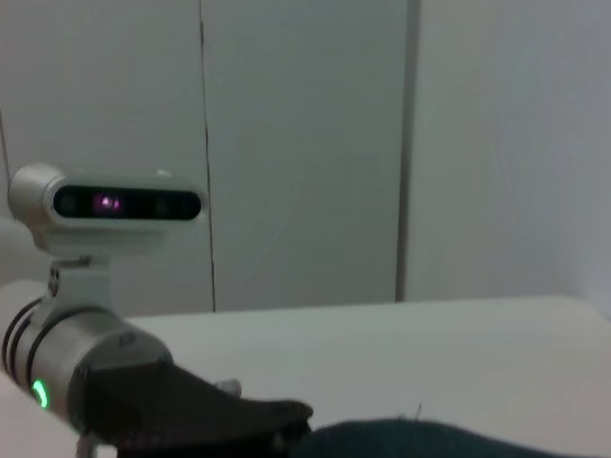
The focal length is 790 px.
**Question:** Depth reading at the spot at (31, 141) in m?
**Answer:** Approx. 1.51 m.

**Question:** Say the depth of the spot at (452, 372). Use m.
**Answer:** Approx. 0.69 m.

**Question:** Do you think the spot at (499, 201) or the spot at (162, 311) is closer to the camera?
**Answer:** The spot at (499, 201).

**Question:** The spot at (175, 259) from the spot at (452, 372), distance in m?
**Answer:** Approx. 0.99 m.

